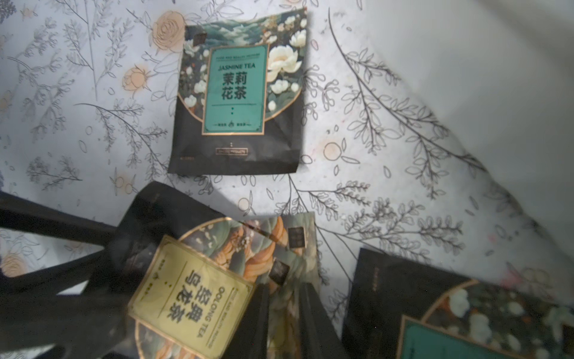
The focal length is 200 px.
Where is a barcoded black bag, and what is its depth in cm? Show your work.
Position in the image: (240, 101)
Opposite edges: (234, 174), (241, 22)
Size in the image = √((241 − 234)² + (174 − 22)²) = 152 px
True size ≈ 8.7 cm
Distance = focal length × true size / size in the image = 200 × 8.7 / 152 = 11.4 cm
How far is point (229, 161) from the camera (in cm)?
11.2
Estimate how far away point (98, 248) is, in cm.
12.7
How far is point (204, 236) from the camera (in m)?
0.10
